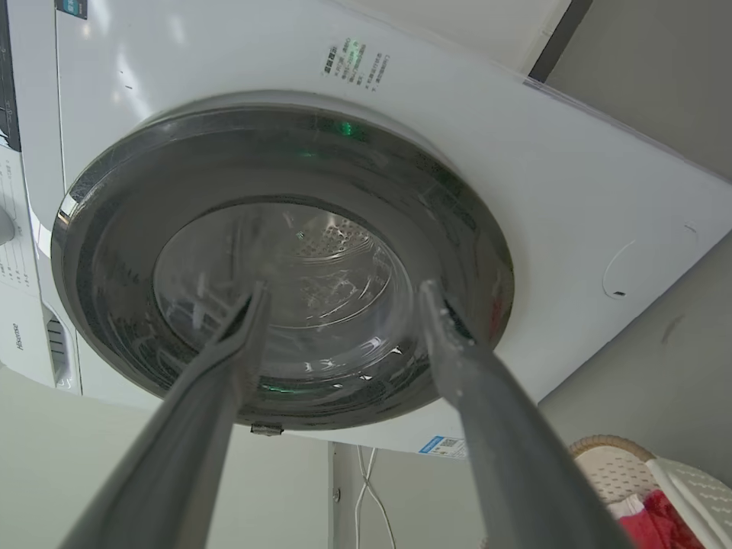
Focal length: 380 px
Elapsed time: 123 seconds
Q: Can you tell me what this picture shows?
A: A gripper's two grey fingers reach towards the round door of a white front-loading washing machine, seen at a tilt, with a basket of laundry nearby.
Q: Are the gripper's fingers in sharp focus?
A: No, they look soft and blurry.
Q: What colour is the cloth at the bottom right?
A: Mostly red, with some white
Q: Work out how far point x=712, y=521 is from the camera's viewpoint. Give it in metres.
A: Approximately 0.319m.
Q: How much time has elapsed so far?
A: 123 seconds have elapsed.
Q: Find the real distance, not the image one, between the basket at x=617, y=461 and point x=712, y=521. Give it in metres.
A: Approximately 0.102m.
